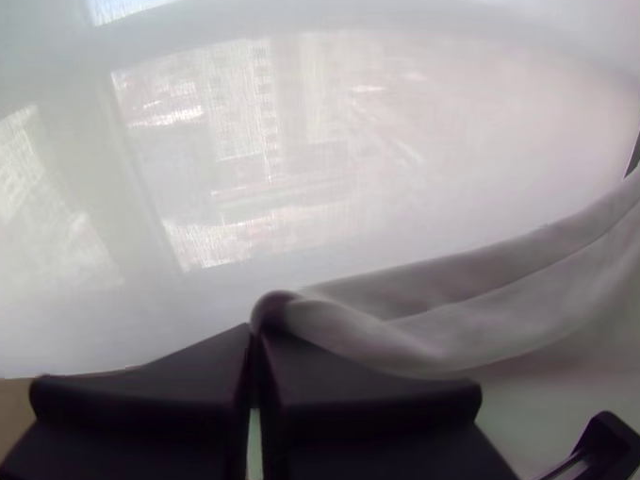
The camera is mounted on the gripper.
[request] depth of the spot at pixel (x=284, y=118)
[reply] Approximately 31.6 cm.
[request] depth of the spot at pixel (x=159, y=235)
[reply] Approximately 35.1 cm.
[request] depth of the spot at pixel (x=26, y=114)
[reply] Approximately 20.1 cm.
